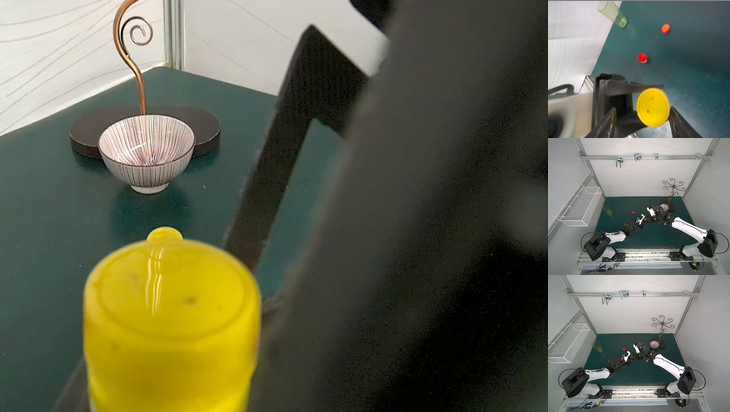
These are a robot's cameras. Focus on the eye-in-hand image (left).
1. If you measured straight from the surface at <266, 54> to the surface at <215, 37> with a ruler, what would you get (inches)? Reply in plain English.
The vector from the surface at <266, 54> to the surface at <215, 37> has a length of 4.5 inches.
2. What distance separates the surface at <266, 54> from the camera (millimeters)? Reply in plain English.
The distance between the lens and the surface at <266, 54> is 697 millimeters.
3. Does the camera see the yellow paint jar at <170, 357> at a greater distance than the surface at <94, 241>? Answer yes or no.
No
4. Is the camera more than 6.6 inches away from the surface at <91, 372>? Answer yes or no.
No
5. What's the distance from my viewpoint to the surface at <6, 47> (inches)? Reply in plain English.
The distance between the lens and the surface at <6, 47> is 17.7 inches.
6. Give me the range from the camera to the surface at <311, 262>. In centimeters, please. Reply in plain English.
From the lens, the surface at <311, 262> is about 6.1 centimeters away.
